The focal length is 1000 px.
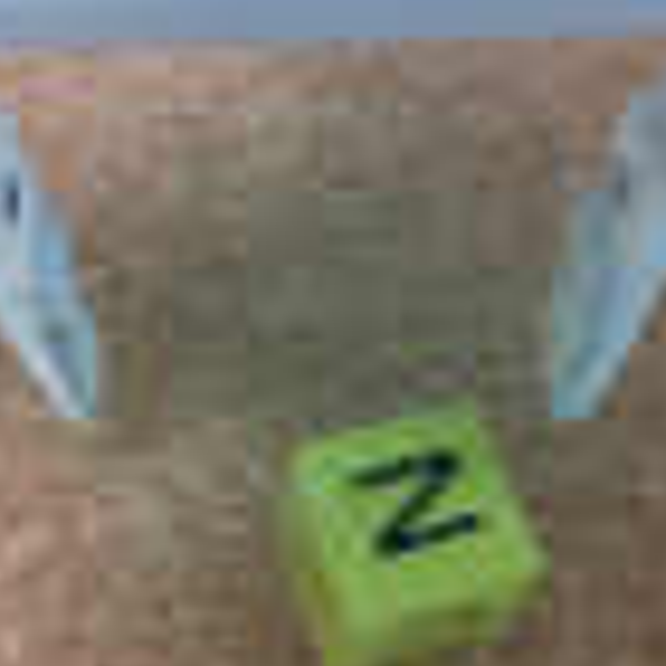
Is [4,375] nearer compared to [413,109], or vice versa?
[4,375]

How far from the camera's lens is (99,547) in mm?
195

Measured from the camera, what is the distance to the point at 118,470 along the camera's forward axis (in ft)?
0.67

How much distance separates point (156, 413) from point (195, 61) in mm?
105

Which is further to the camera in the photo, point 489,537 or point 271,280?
point 271,280

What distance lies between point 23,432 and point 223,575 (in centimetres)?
5.1

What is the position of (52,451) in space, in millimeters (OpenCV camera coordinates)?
(-57, 24, 204)

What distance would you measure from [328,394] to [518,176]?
0.08m

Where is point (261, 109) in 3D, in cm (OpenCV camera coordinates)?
(-1.8, -5.8, 26.2)

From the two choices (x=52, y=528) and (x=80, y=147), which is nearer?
(x=52, y=528)

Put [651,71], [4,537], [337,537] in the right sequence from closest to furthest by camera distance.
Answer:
[337,537] → [4,537] → [651,71]

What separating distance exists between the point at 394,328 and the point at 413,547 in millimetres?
74

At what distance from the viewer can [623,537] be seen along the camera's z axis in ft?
0.69

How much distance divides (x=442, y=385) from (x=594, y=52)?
124 millimetres

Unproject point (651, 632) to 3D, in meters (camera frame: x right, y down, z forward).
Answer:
(0.064, 0.060, 0.198)

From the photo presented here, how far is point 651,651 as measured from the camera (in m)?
0.20

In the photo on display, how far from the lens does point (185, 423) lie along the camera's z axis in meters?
0.21

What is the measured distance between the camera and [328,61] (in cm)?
27.4

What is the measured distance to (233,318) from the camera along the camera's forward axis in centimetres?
22.6

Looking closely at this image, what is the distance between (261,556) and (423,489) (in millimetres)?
43

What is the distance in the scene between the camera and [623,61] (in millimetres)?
289

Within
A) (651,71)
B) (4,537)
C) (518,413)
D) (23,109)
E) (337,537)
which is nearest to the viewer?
(337,537)

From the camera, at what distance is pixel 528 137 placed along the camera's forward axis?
0.880 ft
